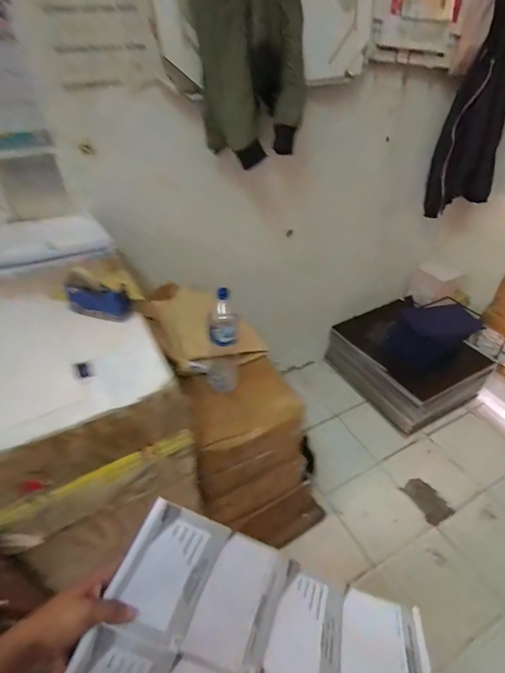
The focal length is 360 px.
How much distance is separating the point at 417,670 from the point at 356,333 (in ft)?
5.473

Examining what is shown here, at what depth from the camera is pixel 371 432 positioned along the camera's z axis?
1.865 metres

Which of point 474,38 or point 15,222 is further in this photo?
point 474,38

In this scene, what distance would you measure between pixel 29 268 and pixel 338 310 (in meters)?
1.481

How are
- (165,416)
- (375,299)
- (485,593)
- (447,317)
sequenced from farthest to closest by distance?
(375,299), (447,317), (485,593), (165,416)

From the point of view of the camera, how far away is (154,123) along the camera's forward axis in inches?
43.76

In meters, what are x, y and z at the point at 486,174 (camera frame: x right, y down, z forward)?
(1.008, -0.699, 1.548)

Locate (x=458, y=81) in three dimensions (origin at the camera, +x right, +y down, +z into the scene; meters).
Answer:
(0.772, -0.956, 1.346)

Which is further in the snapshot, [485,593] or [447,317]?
[447,317]

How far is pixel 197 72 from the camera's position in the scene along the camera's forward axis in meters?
1.007

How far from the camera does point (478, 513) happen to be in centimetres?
142.7

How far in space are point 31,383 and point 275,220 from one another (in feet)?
3.884

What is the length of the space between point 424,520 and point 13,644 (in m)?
1.428

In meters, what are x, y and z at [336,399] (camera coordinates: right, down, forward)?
(0.495, 0.373, 2.126)

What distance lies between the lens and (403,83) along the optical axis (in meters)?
1.351

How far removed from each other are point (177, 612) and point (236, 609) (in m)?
0.081

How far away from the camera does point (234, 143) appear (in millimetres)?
1025

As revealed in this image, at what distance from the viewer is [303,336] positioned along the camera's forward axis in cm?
200.1

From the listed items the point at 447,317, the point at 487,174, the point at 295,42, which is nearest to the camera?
the point at 295,42

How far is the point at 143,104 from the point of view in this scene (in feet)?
3.415

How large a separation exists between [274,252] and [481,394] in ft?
4.297

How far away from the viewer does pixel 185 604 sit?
47.8 centimetres

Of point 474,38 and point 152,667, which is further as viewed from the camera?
point 474,38
